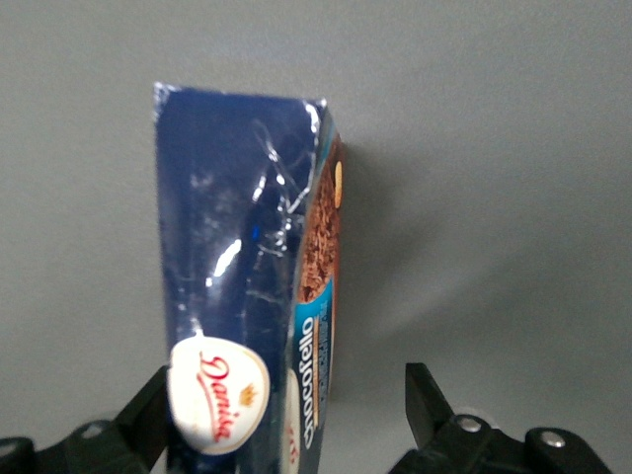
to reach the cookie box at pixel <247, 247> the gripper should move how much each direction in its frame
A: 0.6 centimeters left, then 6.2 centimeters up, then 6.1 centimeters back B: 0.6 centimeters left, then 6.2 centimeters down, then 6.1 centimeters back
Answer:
A
